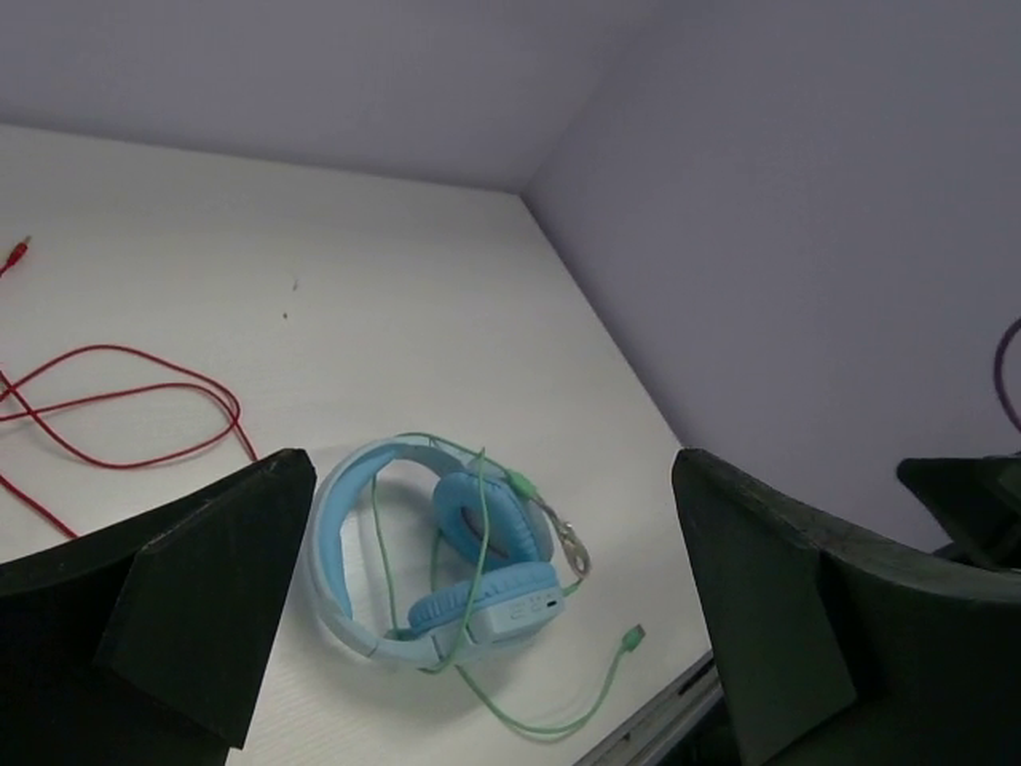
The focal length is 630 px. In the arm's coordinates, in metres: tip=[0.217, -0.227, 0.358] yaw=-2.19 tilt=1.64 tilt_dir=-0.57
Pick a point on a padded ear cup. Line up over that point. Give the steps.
Padded ear cup: pixel (437, 610)
Going straight down, the gripper lands: below the image
Gap right in the image: about 0.117 m
Gap up in the image: about 0.099 m
Image right, in the arm's axes = (cos(yaw), sin(yaw)) = (cos(-2.19), sin(-2.19)) = (-0.580, -0.814)
Image up, in the arm's axes = (-sin(yaw), cos(yaw)) = (0.814, -0.580)
Move = gap right * image right + gap up * image up = 0.117 * (-0.580, -0.814) + 0.099 * (0.814, -0.580) = (0.013, -0.153) m
Goal = tip + move = (0.217, -0.227) + (0.013, -0.153) = (0.230, -0.380) m
Distance to move = sqrt(0.013^2 + (-0.153)^2) = 0.154 m
Lined up before the move (within 0.02 m)? 0.154 >= 0.02, so no
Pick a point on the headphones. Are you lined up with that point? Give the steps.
Headphones: pixel (495, 517)
Going straight down, the gripper lands: below the image
Gap right in the image: about 0.155 m
Gap up in the image: about 0.182 m
Image right, in the arm's axes = (cos(yaw), sin(yaw)) = (cos(-2.19), sin(-2.19)) = (-0.580, -0.814)
Image up, in the arm's axes = (-sin(yaw), cos(yaw)) = (0.814, -0.580)
Move = gap right * image right + gap up * image up = 0.155 * (-0.580, -0.814) + 0.182 * (0.814, -0.580) = (0.058, -0.232) m
Goal = tip + move = (0.217, -0.227) + (0.058, -0.232) = (0.275, -0.459) m
Distance to move = sqrt(0.058^2 + (-0.232)^2) = 0.239 m
Lined up (within 0.02 m)? 0.239 >= 0.02, so no
